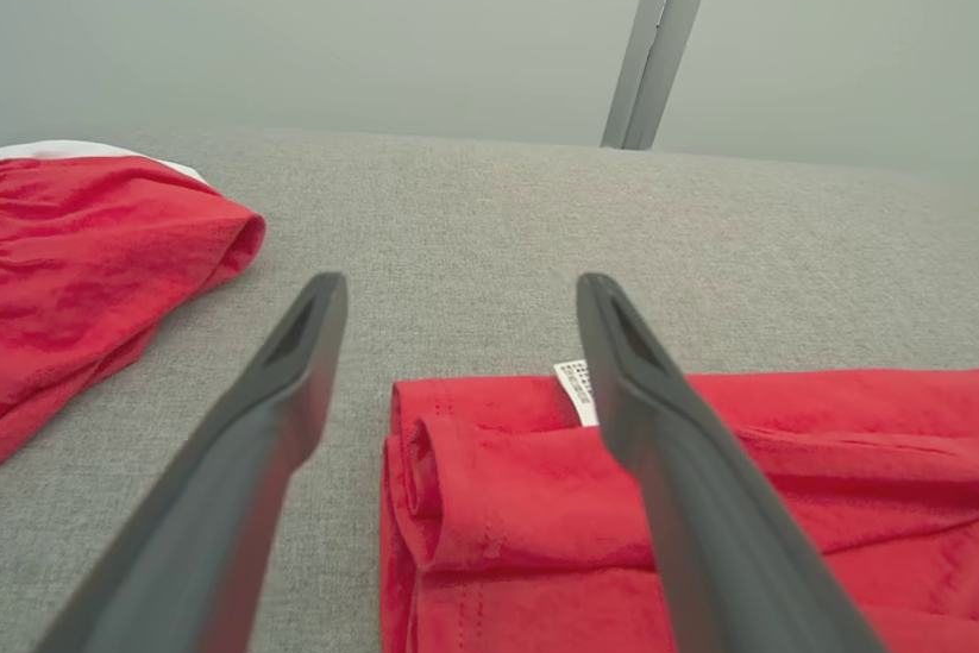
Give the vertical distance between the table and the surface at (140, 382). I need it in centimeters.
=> 0.0cm.
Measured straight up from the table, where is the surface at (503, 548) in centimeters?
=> 3.1cm.
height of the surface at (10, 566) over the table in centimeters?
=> 0.0cm.
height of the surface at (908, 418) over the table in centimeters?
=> 2.0cm.
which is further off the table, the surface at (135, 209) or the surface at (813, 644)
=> The surface at (813, 644).
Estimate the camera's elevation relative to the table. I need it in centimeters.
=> 18.5cm.
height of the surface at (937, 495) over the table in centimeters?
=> 2.0cm.
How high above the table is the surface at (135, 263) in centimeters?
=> 3.7cm.
